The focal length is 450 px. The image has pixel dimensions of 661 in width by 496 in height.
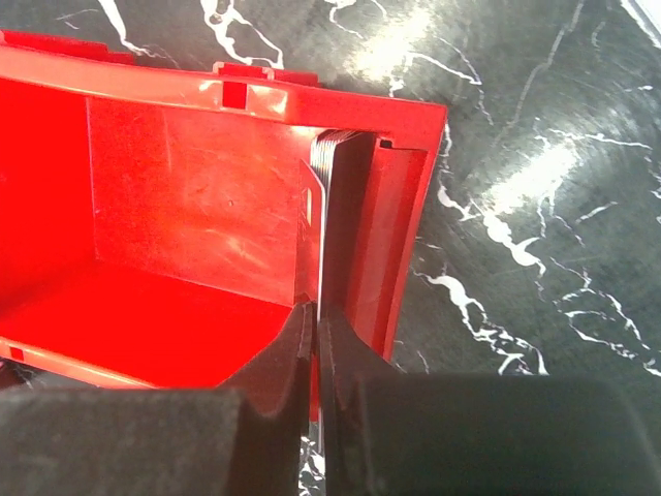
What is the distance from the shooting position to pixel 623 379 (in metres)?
0.204

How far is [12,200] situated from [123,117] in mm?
60

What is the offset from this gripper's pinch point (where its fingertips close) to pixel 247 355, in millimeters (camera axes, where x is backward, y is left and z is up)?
(-42, 26, -27)

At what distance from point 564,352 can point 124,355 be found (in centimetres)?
19.4

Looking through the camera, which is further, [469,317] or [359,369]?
[469,317]

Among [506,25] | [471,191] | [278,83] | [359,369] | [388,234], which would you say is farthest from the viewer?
[471,191]

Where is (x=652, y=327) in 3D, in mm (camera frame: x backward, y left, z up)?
(-193, -139, -34)

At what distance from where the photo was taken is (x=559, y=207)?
18.5cm

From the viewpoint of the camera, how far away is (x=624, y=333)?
197mm

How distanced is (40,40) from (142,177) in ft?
0.228

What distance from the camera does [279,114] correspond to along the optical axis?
0.390 ft

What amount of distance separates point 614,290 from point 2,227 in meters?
0.260

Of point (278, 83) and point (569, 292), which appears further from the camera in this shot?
point (569, 292)

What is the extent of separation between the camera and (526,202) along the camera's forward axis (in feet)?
0.614

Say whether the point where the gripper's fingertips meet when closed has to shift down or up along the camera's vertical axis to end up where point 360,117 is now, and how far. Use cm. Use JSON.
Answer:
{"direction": "up", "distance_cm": 5.6}

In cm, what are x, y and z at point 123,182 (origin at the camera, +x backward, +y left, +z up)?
(-21.8, 10.2, 3.2)

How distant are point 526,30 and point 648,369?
0.155 meters

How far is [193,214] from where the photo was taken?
0.705 feet

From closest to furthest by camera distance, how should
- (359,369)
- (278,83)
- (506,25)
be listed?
1. (359,369)
2. (278,83)
3. (506,25)

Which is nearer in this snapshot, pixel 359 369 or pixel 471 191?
pixel 359 369

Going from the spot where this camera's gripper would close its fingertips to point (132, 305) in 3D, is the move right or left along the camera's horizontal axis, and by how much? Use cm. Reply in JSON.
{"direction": "left", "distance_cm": 8.4}

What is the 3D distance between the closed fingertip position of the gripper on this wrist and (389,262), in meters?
0.033

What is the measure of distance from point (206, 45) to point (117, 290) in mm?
122

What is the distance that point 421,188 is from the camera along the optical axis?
5.63 inches

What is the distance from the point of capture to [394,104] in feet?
0.418

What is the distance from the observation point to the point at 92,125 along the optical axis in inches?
8.36

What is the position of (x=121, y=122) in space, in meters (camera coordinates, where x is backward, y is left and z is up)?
(-0.209, 0.098, 0.059)
